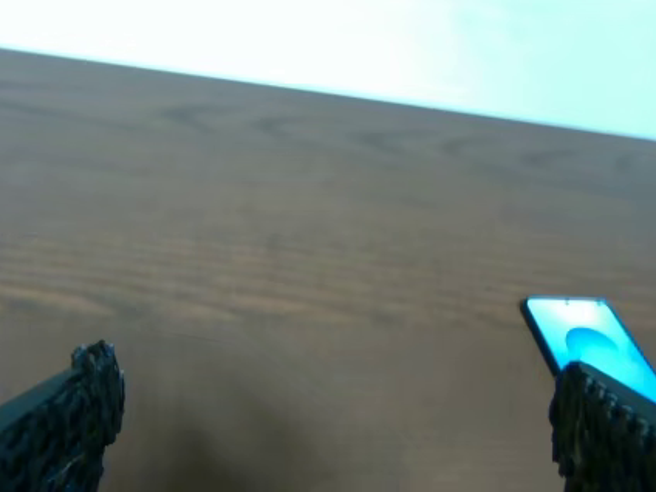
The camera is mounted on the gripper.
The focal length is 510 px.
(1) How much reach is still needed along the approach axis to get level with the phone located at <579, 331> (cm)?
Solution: 21.7 cm
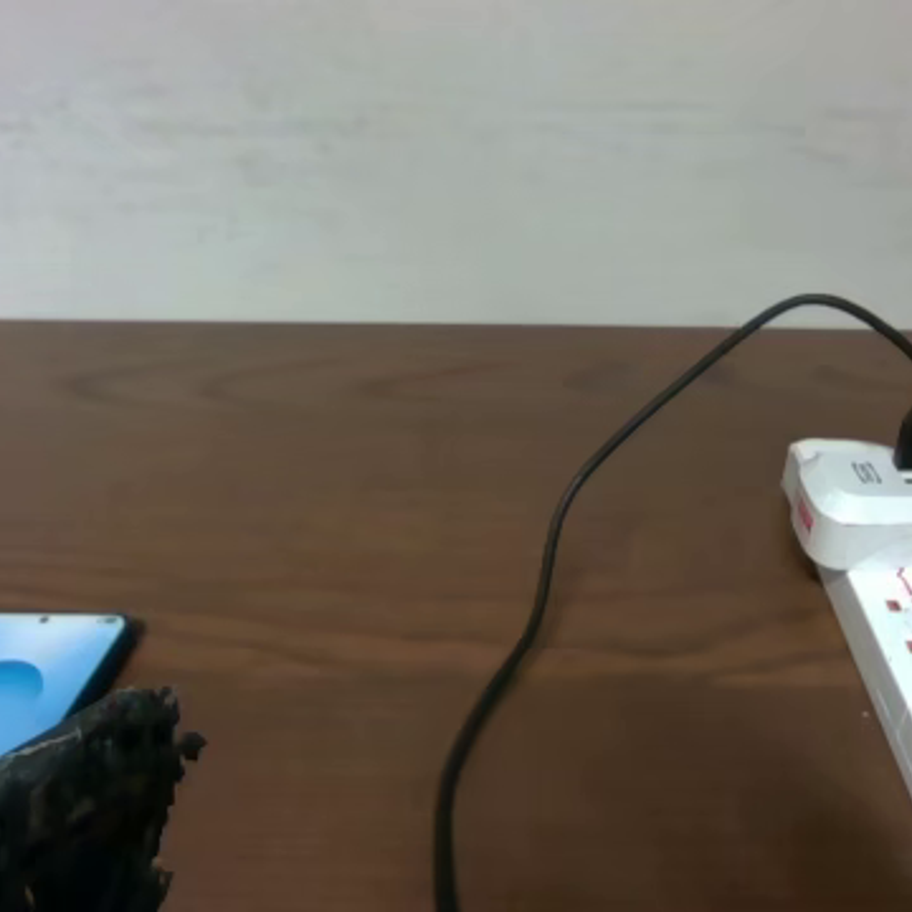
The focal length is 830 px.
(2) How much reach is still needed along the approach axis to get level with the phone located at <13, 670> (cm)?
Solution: 17.5 cm
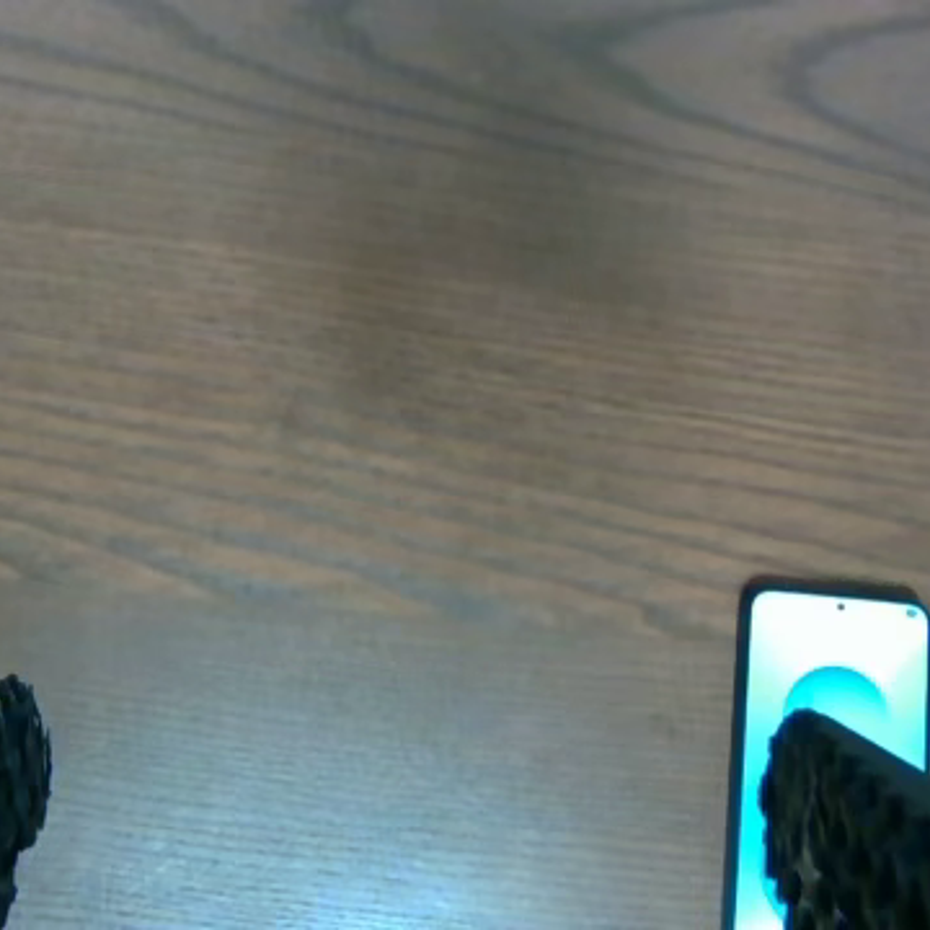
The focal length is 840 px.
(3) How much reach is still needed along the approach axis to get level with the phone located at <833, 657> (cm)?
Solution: 18.9 cm
